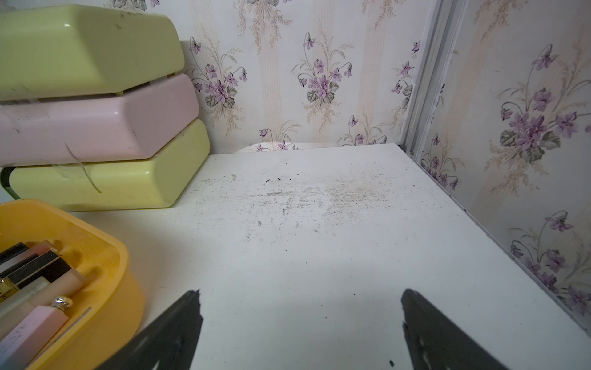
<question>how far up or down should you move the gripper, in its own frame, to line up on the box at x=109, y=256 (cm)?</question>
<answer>6.7 down</answer>
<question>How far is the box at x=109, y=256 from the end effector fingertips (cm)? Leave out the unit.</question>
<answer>22.3</answer>
